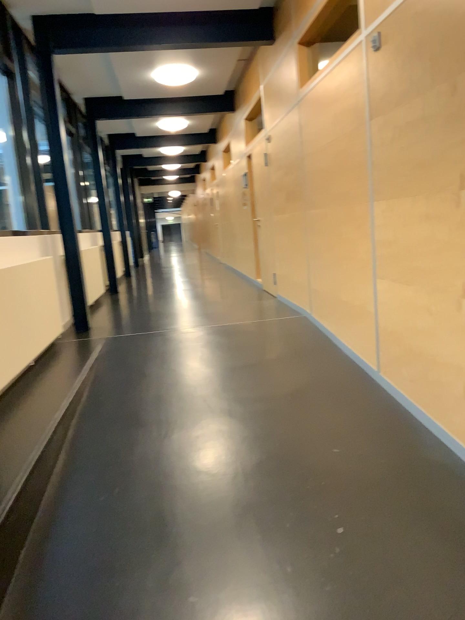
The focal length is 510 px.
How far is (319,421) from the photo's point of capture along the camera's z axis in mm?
3051

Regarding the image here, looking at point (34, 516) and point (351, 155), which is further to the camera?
point (351, 155)

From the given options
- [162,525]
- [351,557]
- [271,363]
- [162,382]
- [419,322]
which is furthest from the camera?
[271,363]

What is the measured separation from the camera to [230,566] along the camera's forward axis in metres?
1.95

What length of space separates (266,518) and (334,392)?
1.42 meters

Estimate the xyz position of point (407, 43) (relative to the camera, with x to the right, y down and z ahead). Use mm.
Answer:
(905, -1340, 2654)

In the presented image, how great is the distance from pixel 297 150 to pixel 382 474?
327 cm

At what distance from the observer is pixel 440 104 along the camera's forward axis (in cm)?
243

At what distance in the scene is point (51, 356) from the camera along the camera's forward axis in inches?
168

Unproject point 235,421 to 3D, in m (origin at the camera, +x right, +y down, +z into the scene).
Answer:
(0.02, 0.72, 3.13)

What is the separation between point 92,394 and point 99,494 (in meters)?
1.27

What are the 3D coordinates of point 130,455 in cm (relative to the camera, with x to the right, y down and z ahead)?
(-55, 83, 281)

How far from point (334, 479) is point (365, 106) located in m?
2.13

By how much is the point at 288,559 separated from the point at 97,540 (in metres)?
0.80

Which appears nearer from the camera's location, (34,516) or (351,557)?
(351,557)

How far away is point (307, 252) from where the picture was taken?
470cm

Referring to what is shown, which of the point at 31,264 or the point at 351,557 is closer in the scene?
the point at 351,557

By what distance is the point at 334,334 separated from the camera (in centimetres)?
427

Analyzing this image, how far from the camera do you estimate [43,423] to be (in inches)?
112

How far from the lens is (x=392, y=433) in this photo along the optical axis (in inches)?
112

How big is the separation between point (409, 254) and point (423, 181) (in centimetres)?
42

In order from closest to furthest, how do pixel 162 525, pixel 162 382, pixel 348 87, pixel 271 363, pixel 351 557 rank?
pixel 351 557 < pixel 162 525 < pixel 348 87 < pixel 162 382 < pixel 271 363

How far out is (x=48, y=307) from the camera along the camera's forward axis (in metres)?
4.53
